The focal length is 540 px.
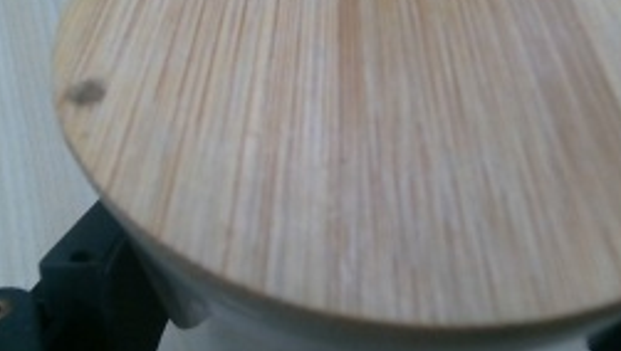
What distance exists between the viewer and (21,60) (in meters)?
0.192

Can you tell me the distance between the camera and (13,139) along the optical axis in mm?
167

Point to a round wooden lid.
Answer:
(419, 87)

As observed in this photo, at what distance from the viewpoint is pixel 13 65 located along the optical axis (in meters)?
0.190

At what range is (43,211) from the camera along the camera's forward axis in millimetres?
149
